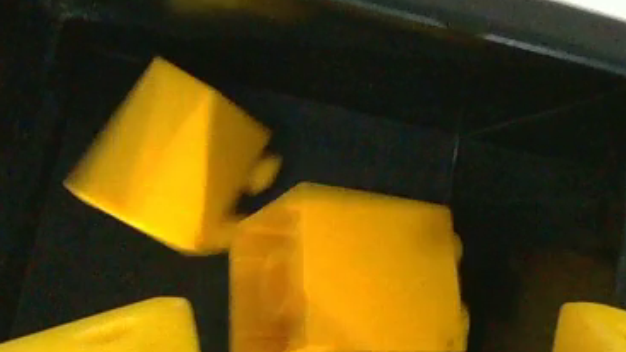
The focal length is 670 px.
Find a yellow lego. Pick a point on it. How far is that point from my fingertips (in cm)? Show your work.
Where the fingertips would meet: at (376, 337), depth ≈ 9.5 cm
Yellow lego: at (343, 272), depth ≈ 13.5 cm
Forward = object depth - fingertip depth = 13.5 - 9.5 = 4.0 cm
Right of the fingertips ≈ -0.6 cm
Down from the fingertips ≈ -0.1 cm
Straight-line distance = √(forward² + right² + down²) = √(4.0² + (-0.6)² + (-0.1)²) = 4.0 cm
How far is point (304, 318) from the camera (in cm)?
12.8
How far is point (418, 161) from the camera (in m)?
0.179
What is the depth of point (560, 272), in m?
0.121
